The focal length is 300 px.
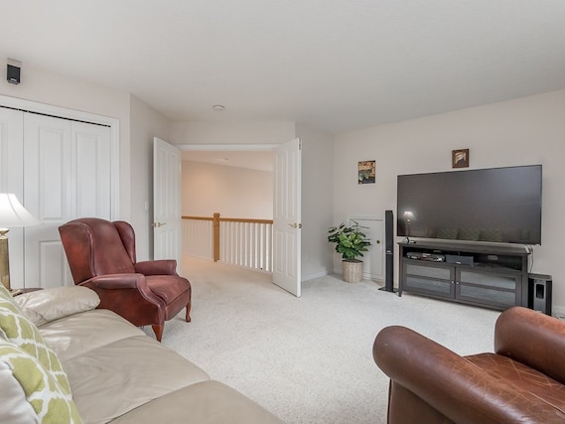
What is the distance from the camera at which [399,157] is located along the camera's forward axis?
4.22m

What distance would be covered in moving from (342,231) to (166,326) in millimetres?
2845

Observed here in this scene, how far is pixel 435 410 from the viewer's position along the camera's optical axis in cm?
100

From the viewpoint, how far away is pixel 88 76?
2.68 meters

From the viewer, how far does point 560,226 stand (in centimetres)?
319

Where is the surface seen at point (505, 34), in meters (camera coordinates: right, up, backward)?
(1.54, 1.23, -2.11)

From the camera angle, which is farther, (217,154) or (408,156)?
(217,154)

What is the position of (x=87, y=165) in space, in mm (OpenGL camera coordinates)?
(-1951, 467, -2872)

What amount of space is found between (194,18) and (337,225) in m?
3.70

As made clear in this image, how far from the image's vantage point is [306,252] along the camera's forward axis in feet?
14.7

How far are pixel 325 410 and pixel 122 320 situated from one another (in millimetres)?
1256

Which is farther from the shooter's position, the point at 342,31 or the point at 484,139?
the point at 484,139

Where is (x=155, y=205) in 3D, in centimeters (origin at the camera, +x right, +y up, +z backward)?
(-151, 8, -344)

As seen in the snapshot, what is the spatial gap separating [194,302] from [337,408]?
7.11ft

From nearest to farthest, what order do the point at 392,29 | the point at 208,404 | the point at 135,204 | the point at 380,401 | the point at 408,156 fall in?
the point at 208,404 → the point at 380,401 → the point at 392,29 → the point at 135,204 → the point at 408,156

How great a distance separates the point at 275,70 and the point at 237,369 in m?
2.40

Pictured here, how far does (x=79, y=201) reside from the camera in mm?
2820

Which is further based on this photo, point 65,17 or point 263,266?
point 263,266

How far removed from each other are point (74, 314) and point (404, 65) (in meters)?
3.00

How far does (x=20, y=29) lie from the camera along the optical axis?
76.6 inches

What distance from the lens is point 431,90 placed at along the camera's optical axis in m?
3.12

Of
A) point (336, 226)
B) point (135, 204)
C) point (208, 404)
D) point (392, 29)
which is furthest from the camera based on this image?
point (336, 226)

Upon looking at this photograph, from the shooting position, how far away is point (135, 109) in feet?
10.5
